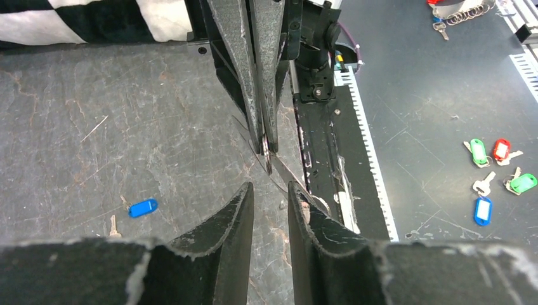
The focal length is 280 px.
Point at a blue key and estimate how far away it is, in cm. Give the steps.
Position in the image: (143, 207)
Opposite edges: (128, 212), (157, 203)
Apparent size = sqrt((157 - 128)**2 + (212 - 203)**2) = 30 px
Physical size ~ 4.9 cm
Distance = focal length * physical size / apparent size = 280 * 4.9 / 30 = 45.7 cm
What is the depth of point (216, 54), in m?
0.179
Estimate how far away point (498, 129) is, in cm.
50.0
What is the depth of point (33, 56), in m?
0.608
